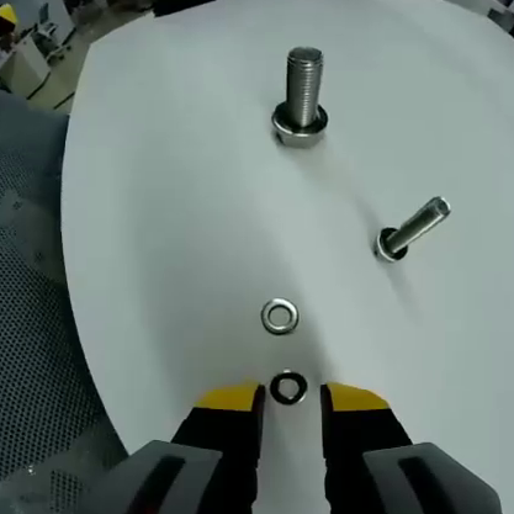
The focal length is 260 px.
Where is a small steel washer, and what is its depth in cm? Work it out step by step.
Pixel: (280, 329)
Edge pixels: (261, 316), (297, 316)
Apparent size = 297 − 261 = 36 px
True size ≈ 1.9 cm
Depth = focal length × true size ÷ apparent size = 260 × 1.9 ÷ 36 = 13.7 cm
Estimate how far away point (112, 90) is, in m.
0.180
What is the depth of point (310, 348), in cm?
13.2
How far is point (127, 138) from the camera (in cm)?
16.2
